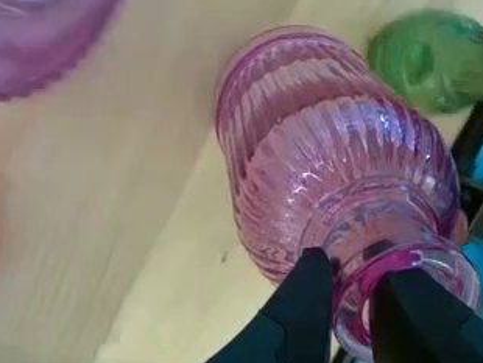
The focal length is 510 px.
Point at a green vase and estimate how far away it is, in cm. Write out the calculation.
Position in the image: (438, 58)
Edge pixels: (461, 108), (466, 18)
Size in pixels = √((466 − 461)² + (108 − 18)²) = 90 px
Actual size ≈ 5.8 cm
Depth = focal length × actual size ÷ size in pixels = 510 × 5.8 ÷ 90 = 32.9 cm
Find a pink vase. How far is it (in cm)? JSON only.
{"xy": [345, 184], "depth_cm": 13.4}
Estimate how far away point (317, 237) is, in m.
0.128
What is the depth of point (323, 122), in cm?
14.3
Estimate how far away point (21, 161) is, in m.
0.191
